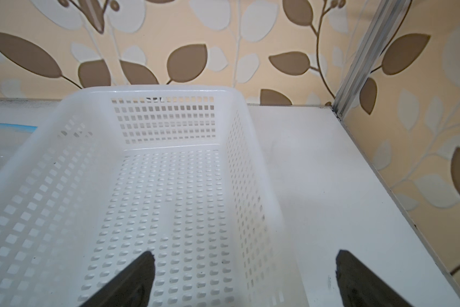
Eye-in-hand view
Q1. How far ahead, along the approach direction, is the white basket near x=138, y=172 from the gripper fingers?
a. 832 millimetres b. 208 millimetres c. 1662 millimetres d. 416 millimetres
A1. b

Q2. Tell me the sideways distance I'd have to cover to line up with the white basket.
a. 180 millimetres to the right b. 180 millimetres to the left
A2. b

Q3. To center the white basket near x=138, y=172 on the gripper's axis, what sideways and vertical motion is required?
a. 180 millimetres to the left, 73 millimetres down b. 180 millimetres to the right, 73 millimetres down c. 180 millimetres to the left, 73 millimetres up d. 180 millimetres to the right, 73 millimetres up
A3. a

